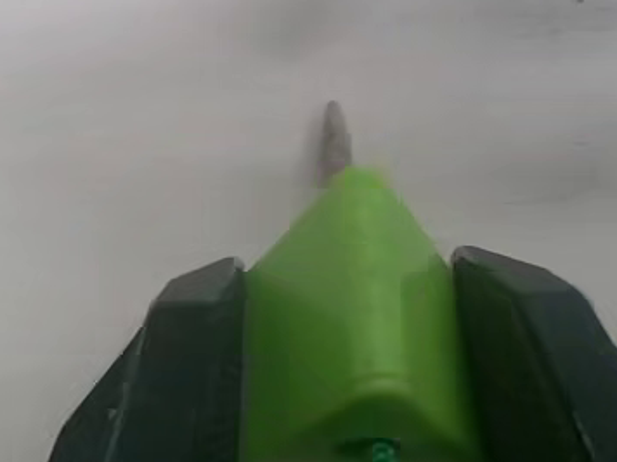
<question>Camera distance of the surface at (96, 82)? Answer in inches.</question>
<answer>It's about 4.9 inches away.</answer>
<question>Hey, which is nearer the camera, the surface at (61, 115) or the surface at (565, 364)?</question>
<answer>The closer one is the surface at (565, 364).</answer>
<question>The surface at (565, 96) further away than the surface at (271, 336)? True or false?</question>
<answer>true</answer>
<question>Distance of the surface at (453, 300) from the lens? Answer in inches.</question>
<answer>It's roughly 3.5 inches from the lens.</answer>
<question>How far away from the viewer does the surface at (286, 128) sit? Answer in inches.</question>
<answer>4.7 inches from the camera.</answer>
